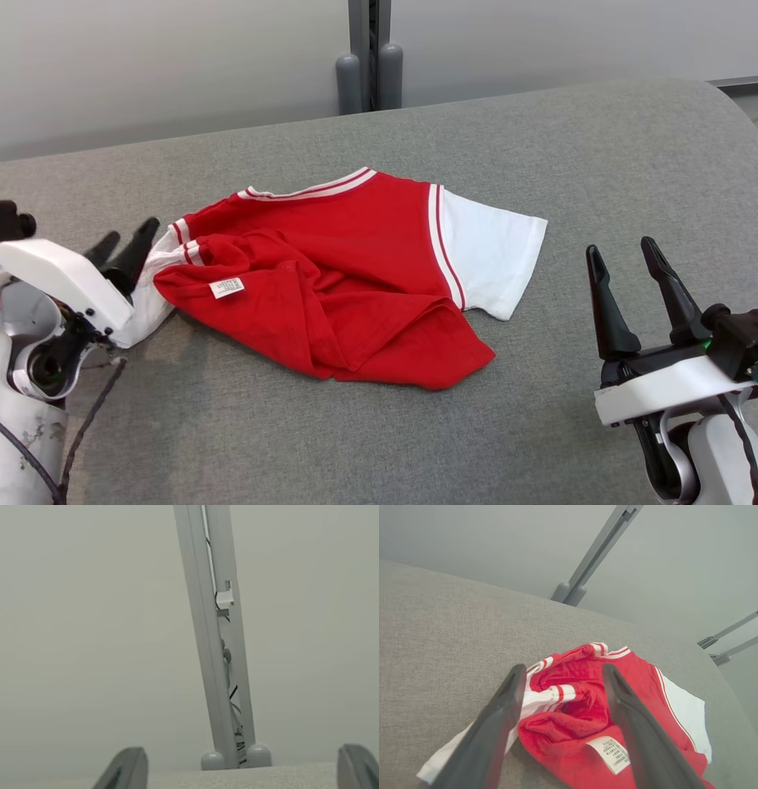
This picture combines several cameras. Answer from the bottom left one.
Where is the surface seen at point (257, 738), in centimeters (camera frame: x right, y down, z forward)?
(10.7, 14.3, 72.6)

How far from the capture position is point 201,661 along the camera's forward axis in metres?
0.69

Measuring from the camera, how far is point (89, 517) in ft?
2.19

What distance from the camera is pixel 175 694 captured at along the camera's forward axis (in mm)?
713

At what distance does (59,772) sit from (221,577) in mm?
408

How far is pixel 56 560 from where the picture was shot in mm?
687

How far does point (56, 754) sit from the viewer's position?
769mm

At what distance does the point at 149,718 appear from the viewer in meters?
0.73

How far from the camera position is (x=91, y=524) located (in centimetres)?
66.7

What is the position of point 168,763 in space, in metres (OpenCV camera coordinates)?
(-0.034, 0.186, 0.743)

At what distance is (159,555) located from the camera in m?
0.66

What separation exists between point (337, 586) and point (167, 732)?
330 mm

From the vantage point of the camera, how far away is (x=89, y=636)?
70.8cm

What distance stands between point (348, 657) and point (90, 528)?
0.39 metres

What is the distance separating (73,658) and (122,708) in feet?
0.33

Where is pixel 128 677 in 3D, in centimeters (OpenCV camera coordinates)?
(-9.0, 4.6, 71.6)
